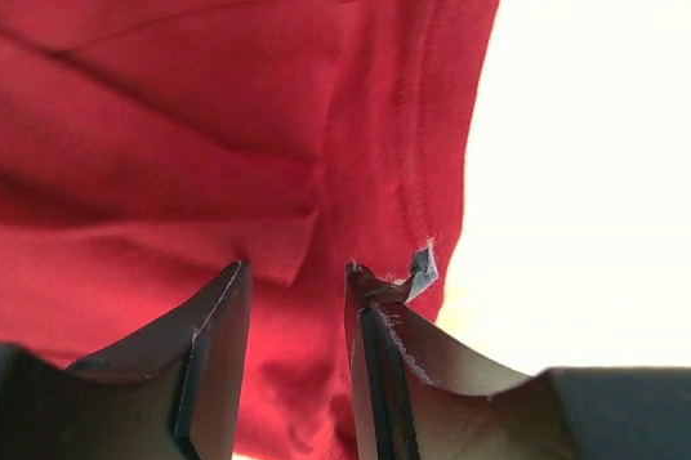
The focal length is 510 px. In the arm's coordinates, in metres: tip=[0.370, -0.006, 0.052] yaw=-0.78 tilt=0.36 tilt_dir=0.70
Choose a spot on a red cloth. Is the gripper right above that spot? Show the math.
Red cloth: pixel (148, 99)
Going straight down, the gripper lands at: (294, 232)
Offset right in the image ~ -0.045 m
Offset up in the image ~ 0.043 m
Image right, in the arm's axes = (cos(yaw), sin(yaw)) = (cos(-0.78), sin(-0.78)) = (0.711, -0.703)
Image up, in the arm's axes = (-sin(yaw), cos(yaw)) = (0.703, 0.711)
Move = offset right * image right + offset up * image up = -0.045 * (0.711, -0.703) + 0.043 * (0.703, 0.711) = (-0.002, 0.062) m
New position = tip + move = (0.370, -0.006) + (-0.002, 0.062) = (0.368, 0.056) m
Length of the move = sqrt((-0.002)**2 + 0.062**2) = 0.062 m
Lined up (within 0.02 m)? 0.062 >= 0.02, so no
